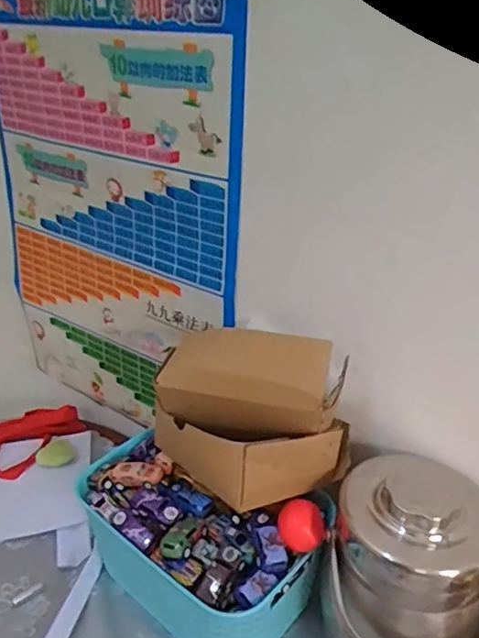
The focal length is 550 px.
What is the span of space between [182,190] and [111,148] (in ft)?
0.409

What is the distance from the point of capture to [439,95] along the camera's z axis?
622 mm

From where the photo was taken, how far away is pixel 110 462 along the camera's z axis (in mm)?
689

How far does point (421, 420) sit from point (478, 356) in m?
0.100

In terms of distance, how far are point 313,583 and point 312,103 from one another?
0.546 m

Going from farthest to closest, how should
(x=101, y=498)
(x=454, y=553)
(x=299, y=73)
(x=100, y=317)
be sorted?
(x=100, y=317), (x=101, y=498), (x=299, y=73), (x=454, y=553)

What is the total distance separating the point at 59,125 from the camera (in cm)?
74.4

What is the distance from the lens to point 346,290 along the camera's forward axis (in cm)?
67.3

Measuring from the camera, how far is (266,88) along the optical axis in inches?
22.85

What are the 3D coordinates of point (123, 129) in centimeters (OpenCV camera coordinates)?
(-14.5, -23.5, 68.9)

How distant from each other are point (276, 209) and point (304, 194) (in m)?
0.036

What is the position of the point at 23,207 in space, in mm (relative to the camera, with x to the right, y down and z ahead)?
(-352, -181, 889)

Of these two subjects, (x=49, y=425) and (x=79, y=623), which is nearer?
(x=79, y=623)

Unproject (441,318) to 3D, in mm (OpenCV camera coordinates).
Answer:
(239, 0, 666)

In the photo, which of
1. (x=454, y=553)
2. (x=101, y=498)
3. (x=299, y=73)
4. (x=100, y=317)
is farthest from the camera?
(x=100, y=317)

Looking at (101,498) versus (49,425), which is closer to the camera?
(101,498)

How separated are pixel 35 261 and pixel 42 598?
1.682ft

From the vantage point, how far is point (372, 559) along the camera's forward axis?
1.762ft

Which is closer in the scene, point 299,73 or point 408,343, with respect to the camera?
point 299,73

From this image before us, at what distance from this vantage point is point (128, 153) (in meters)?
0.701

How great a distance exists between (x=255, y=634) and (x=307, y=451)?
197 millimetres

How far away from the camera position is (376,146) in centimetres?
63.1

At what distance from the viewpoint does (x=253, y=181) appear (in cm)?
62.3
